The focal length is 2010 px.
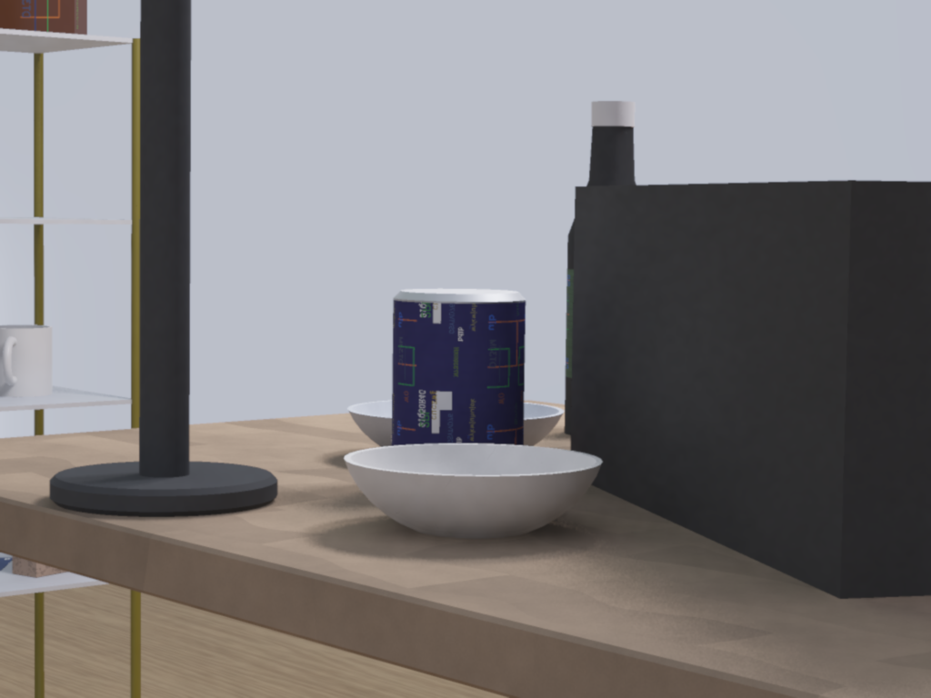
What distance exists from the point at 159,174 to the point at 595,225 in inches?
9.94

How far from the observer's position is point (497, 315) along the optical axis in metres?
1.093

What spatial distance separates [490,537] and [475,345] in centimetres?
16.3

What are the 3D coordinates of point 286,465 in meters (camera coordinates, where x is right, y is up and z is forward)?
(-0.108, -0.070, 1.211)

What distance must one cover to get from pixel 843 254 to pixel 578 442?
14.84 inches

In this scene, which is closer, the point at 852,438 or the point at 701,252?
the point at 852,438

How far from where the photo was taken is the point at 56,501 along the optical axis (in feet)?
3.382

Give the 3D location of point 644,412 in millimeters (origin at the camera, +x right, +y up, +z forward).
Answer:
(94, -33, 1055)

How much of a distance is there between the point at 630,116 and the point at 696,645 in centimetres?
70.9

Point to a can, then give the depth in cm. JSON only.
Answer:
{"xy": [458, 366], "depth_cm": 108.9}

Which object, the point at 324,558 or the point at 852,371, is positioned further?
the point at 324,558

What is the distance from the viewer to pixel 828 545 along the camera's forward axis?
0.828m

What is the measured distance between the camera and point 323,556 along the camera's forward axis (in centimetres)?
90.0

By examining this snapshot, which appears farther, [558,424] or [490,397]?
[558,424]

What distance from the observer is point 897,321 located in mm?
815

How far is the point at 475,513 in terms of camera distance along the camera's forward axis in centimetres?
93.0

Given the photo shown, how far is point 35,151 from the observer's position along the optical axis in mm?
2492

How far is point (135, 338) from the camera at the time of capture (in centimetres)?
232.2
